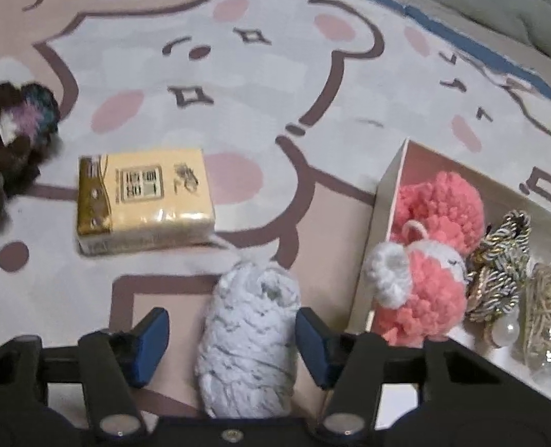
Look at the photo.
Q1. What's farther from the viewpoint: point x=347, y=20 or point x=17, y=400?
A1. Point x=347, y=20.

Q2. what is distance of point x=252, y=357 to the camera
A2. Approximately 15.5 cm.

Q3. Determine whether point x=221, y=180 is positioned farther from the camera than point x=254, y=80. Reply YES or NO.
A3. NO.

Q4. I want to know how far point x=496, y=208 is from the camera.
A4. Approximately 24.7 cm.

Q5. How far is point x=17, y=400 to point x=424, y=192?
A5. Approximately 22.3 cm.

